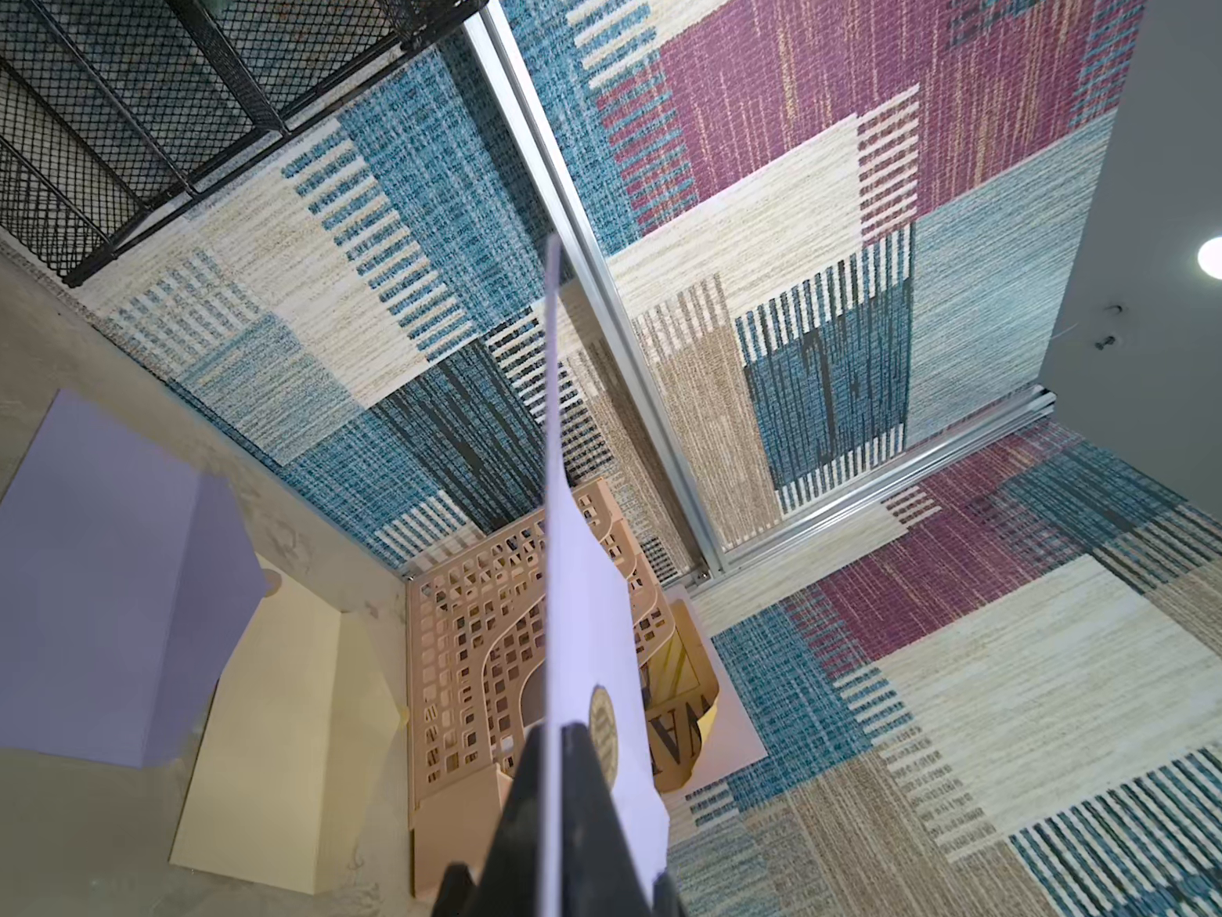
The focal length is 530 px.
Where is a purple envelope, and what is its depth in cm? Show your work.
Position in the image: (111, 587)
Endpoints: (28, 748), (177, 460)
Span in the image = sqrt((177 - 28)^2 + (748 - 460)^2) = 324 px
True span: about 21.7 cm
Depth = focal length * true span / span in the image = 530 * 21.7 / 324 = 35.5 cm
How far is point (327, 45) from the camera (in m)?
0.359
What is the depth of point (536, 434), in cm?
62.6
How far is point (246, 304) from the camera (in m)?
0.447
